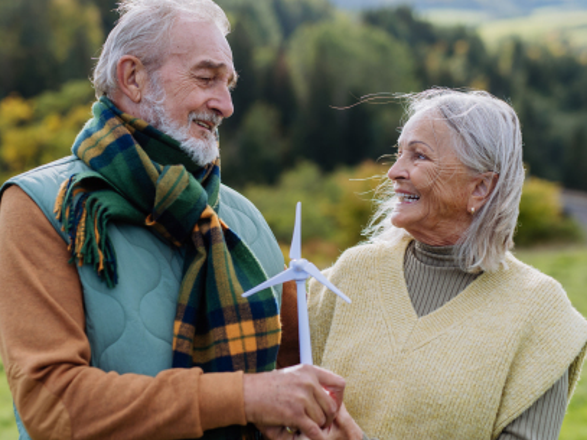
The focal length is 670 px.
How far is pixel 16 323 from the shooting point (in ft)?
6.30

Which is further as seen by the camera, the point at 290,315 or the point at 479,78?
the point at 479,78

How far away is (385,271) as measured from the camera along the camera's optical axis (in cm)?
272

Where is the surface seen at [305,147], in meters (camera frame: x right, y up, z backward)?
(1.09, 6.86, -63.56)

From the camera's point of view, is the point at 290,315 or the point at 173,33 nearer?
the point at 173,33

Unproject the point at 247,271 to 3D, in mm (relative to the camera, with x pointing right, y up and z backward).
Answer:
(-161, -181, -2331)

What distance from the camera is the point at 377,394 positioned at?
249cm

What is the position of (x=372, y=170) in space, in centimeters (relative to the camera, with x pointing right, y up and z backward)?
(526, 326, -4446)

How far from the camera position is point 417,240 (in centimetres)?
277

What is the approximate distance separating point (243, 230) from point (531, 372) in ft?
3.87

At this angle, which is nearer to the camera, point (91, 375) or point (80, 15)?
point (91, 375)

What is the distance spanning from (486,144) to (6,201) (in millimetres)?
1714

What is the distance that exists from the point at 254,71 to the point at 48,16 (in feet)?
73.4

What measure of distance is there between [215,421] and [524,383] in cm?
107

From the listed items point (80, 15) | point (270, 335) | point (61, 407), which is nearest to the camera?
point (61, 407)

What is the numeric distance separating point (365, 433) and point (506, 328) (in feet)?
2.08

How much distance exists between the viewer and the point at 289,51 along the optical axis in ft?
250

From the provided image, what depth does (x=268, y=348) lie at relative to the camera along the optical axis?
7.55 ft

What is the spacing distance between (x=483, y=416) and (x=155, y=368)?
1.15m

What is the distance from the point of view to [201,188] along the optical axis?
7.32ft

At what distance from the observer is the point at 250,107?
2571 inches

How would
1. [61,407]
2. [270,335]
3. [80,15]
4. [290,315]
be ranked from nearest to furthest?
[61,407] → [270,335] → [290,315] → [80,15]

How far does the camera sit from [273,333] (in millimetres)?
2311
